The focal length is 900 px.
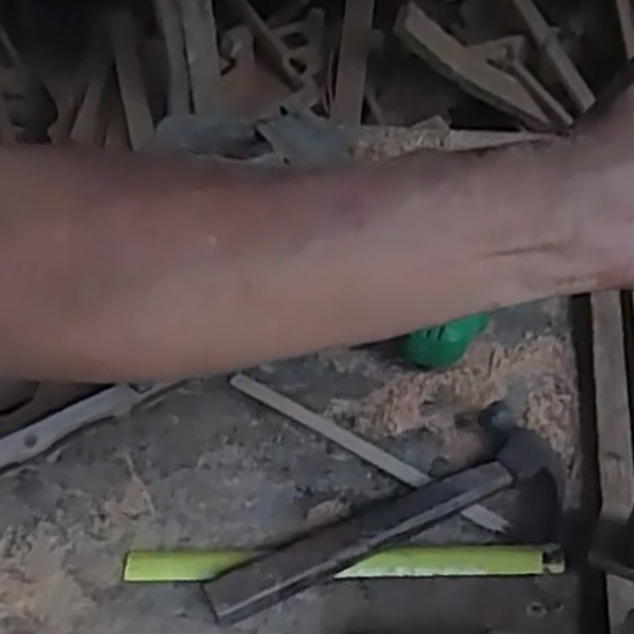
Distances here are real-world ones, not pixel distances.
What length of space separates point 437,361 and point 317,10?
1.793 metres

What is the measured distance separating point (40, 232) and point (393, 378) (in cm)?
43.7

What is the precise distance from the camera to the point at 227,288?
31.4 centimetres

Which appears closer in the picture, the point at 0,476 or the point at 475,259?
the point at 475,259

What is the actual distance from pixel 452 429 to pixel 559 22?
5.244ft

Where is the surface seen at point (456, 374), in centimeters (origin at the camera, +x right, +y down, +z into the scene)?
(11.2, 4.7, 71.7)

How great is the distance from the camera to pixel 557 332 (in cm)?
74.5

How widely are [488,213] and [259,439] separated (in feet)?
1.360

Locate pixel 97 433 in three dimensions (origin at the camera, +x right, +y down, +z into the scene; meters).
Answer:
(-0.170, 0.091, 0.699)

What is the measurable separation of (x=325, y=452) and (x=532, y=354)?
0.190 meters

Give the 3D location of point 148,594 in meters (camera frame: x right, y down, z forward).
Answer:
(-0.115, 0.190, 0.602)

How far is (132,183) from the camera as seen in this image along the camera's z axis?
0.333m

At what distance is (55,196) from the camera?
1.084 feet

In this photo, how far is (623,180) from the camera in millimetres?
301

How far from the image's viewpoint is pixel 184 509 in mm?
652

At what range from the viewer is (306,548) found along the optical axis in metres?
0.594

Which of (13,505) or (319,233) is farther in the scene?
(13,505)

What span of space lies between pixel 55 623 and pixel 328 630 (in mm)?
184

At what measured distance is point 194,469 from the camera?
67.7 cm

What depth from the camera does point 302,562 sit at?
22.89 inches

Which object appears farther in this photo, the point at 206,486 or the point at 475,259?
the point at 206,486
